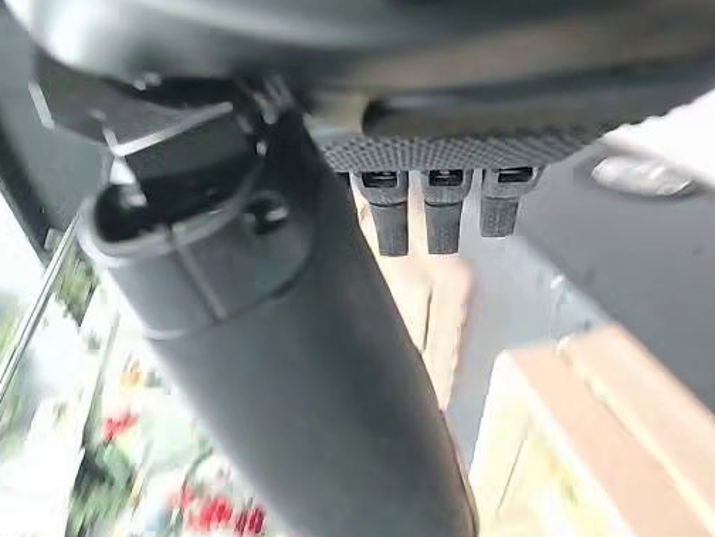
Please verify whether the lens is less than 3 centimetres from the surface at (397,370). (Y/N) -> N
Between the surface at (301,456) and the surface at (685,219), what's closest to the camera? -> Comparing the surface at (301,456) and the surface at (685,219), the smaller distance from the camera belongs to the surface at (301,456).
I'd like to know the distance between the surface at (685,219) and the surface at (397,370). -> Measured point to point, the surface at (685,219) and the surface at (397,370) are 69.5 centimetres apart.
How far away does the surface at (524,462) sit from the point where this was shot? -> From the lens, the surface at (524,462) is about 46.5 centimetres away.
